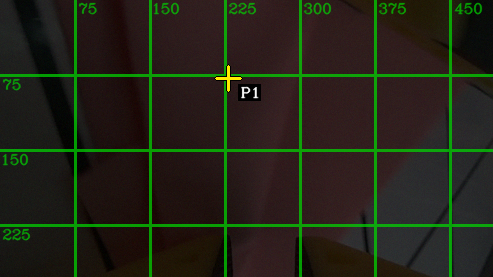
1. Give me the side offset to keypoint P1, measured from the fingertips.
left by 0.8 cm
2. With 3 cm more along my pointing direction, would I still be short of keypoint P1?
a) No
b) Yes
a
